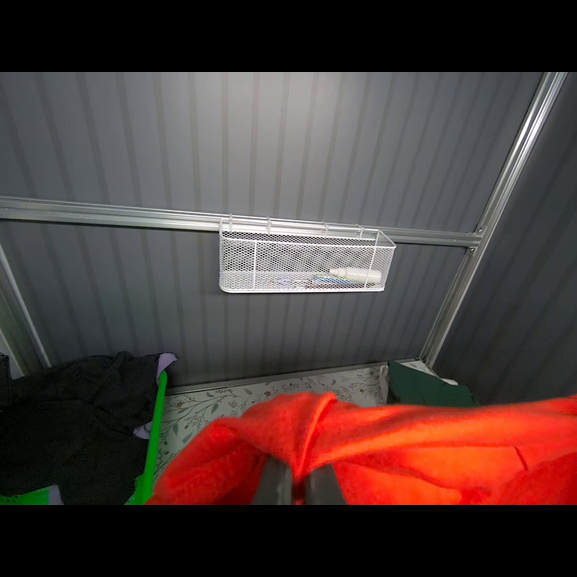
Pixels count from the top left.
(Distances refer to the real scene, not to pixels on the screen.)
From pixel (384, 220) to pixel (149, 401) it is 72 cm.
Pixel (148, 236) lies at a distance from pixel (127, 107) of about 22 cm.
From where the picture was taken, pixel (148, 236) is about 54 cm away.
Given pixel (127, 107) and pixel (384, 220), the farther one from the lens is pixel (384, 220).
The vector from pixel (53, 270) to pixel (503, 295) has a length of 114 cm.
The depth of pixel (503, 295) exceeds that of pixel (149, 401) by 12 cm.
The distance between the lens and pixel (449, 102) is 55 cm.
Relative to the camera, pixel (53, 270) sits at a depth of 52 cm.
